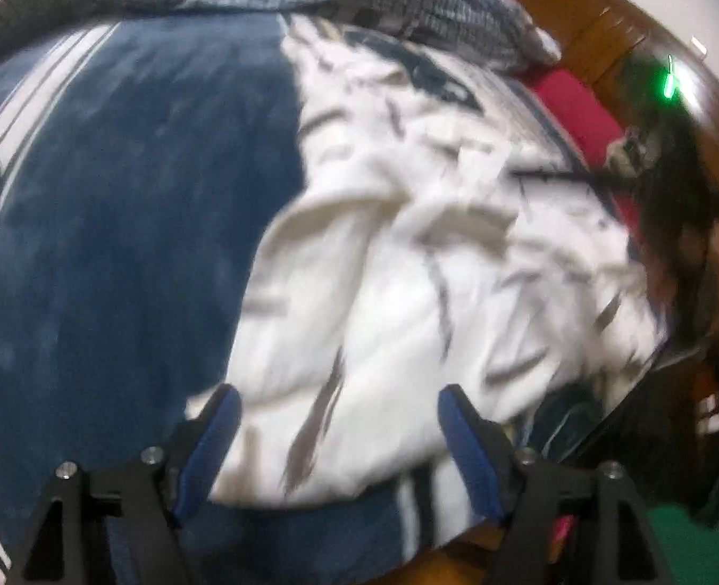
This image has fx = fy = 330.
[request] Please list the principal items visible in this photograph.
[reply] The visible items include a white cloth with dark markings, a blue blanket with white stripes, a grey patterned fabric, a red cloth, a small green light and two gripper fingers.
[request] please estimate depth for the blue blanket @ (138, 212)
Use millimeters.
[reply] 177
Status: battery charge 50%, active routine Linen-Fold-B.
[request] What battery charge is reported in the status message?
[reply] The reported battery charge is 50%.
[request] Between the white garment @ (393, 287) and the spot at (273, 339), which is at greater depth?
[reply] white garment @ (393, 287)
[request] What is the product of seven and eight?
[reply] The product of seven and eight is fifty-six.
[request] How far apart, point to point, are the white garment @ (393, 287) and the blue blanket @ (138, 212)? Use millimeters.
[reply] 176
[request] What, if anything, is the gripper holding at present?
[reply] The gripper is not holding anything, as its two fingers are open and apart.
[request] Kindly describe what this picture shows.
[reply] The picture shows a slightly blurred view of a rumpled white cloth with dark streak-like markings spread over a blue and white striped blanket, with a two-fingered gripper in the foreground.
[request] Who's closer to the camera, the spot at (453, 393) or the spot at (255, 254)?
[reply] spot at (453, 393)
